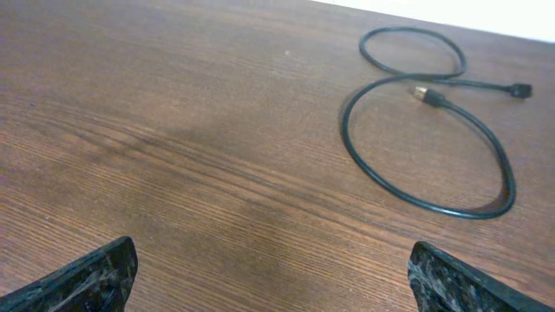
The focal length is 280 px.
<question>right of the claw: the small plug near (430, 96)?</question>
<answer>yes</answer>
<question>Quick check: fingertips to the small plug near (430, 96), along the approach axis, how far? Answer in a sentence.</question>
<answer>Only counting the approach direction, the small plug near (430, 96) is forward of the fingertip plane by 24.0 centimeters.</answer>
